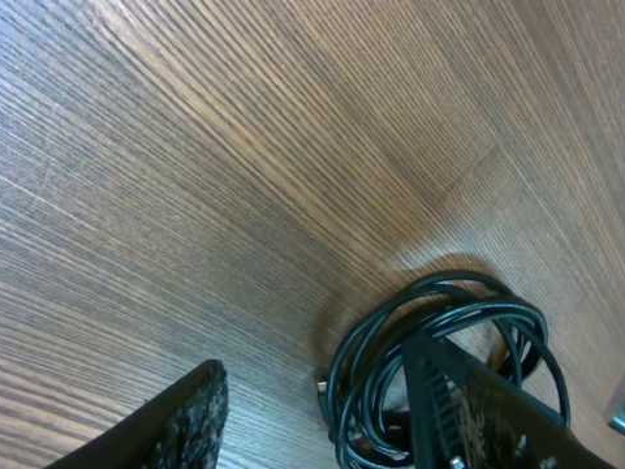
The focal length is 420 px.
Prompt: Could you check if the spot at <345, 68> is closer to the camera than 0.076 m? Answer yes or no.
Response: no

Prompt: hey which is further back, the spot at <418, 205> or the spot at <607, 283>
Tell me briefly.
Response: The spot at <607, 283> is deeper.

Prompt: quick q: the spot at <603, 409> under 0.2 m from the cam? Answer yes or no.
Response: no

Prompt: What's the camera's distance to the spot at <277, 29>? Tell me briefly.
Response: Approximately 0.164 m.

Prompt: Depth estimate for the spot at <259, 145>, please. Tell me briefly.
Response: The depth is 0.178 m.

